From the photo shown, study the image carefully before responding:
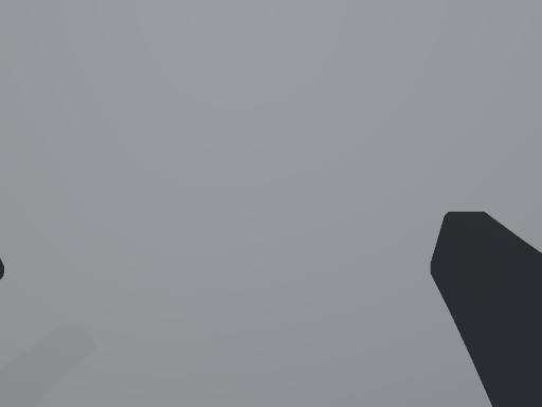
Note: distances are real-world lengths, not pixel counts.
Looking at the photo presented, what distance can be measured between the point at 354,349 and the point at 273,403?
0.184 ft

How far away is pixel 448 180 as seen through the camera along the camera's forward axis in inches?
6.13

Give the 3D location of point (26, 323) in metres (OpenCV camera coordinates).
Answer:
(-0.127, 0.063, 0.198)

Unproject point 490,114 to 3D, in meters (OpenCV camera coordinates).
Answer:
(0.084, -0.034, 0.145)

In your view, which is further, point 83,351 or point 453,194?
point 83,351

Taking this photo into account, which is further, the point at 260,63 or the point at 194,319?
the point at 194,319

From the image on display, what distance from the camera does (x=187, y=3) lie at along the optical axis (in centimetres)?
13.9

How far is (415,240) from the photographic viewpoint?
0.544 feet

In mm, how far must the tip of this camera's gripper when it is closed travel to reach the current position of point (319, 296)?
111

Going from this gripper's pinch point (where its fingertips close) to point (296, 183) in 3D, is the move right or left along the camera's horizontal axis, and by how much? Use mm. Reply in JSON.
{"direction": "right", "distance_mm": 22}

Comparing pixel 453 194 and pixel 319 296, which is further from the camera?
pixel 319 296

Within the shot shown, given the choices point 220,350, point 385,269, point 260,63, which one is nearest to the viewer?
point 260,63

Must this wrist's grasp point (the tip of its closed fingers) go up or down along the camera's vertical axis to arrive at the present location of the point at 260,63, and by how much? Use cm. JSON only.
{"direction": "up", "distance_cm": 6.2}

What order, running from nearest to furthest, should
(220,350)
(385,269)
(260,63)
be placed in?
(260,63) < (385,269) < (220,350)

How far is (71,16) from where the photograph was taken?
14.4 cm

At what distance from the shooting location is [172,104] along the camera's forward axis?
0.153m

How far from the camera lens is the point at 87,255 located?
18.1cm

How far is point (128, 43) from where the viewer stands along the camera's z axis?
146 mm

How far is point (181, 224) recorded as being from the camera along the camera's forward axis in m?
0.171

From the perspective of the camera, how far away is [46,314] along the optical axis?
19.5 cm

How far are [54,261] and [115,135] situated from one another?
73 mm

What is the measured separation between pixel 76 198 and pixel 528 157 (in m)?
0.191

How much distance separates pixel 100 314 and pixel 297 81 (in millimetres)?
149

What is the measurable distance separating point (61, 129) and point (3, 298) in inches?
3.88

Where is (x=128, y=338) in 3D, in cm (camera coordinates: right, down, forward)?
(-7.4, 7.0, 19.7)

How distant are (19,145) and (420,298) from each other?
7.51 inches

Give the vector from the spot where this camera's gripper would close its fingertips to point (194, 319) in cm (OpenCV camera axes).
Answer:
(-2.7, 5.0, 10.9)
